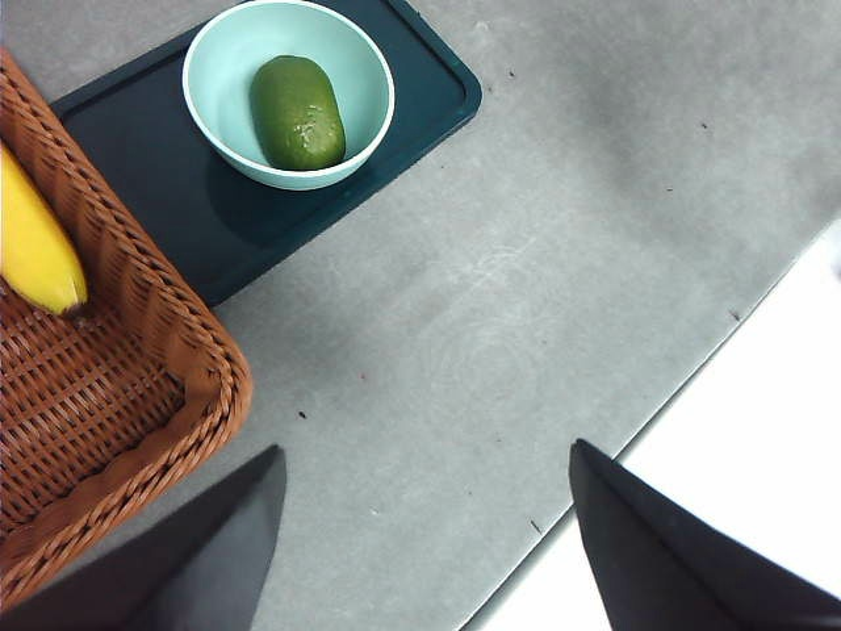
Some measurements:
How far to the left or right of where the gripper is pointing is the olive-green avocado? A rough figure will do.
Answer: 8 centimeters left
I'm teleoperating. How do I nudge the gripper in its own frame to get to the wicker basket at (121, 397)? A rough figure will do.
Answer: 17 centimeters left; 9 centimeters down; 19 centimeters forward
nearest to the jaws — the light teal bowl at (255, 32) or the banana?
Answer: the banana
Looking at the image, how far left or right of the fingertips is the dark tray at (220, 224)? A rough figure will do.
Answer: 13 centimeters left
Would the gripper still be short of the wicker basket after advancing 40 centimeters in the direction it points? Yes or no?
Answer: no
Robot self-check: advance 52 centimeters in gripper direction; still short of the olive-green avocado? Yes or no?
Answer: no
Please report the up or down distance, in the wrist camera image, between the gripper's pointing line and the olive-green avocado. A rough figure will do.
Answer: 5 centimeters up
